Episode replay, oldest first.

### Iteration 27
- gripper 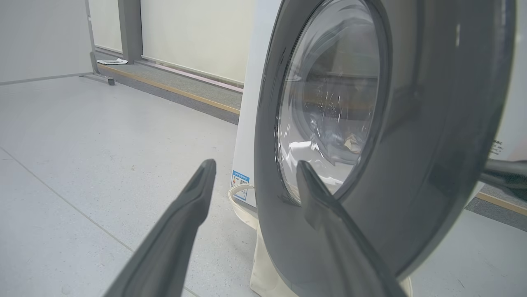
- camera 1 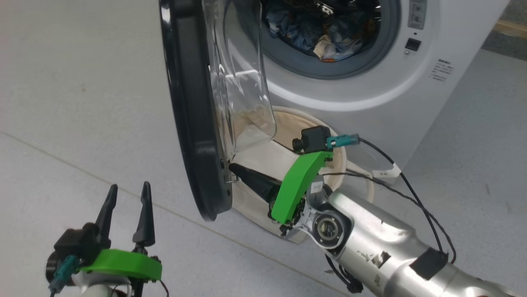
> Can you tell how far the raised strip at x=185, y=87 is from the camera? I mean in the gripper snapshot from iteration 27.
around 154.0 cm
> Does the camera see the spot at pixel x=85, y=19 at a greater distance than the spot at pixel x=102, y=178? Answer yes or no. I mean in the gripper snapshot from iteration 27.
yes

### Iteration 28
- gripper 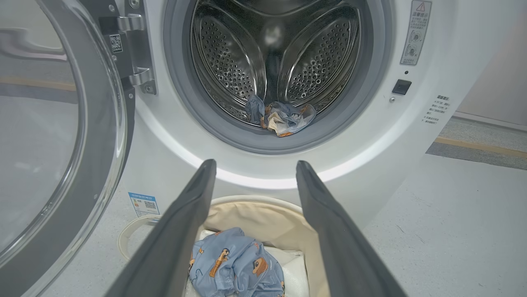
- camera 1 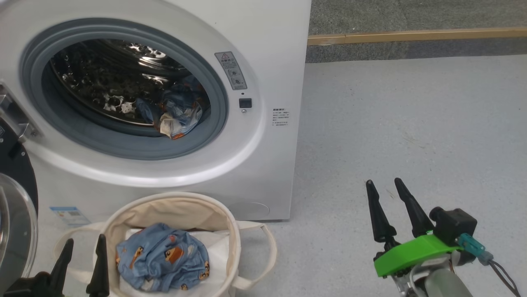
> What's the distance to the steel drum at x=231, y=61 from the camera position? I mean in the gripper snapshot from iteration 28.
around 61.1 cm
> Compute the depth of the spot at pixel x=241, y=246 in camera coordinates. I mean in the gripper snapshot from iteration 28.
around 37.0 cm
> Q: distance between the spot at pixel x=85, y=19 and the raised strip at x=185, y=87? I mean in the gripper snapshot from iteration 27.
around 85.9 cm
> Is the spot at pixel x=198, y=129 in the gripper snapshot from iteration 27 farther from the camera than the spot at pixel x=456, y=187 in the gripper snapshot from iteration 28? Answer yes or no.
yes
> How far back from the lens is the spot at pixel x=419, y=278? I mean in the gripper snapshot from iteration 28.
around 54.3 cm
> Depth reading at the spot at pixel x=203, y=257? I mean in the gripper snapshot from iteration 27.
around 56.8 cm
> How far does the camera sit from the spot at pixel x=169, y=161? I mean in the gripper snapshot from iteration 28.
around 40.9 cm
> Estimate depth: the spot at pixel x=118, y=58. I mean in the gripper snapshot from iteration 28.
around 25.7 cm
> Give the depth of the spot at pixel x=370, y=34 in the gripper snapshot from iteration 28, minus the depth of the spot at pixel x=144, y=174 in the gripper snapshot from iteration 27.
-56.9 cm
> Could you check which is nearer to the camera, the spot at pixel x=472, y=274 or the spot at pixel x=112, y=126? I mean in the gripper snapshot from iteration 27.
the spot at pixel x=472, y=274
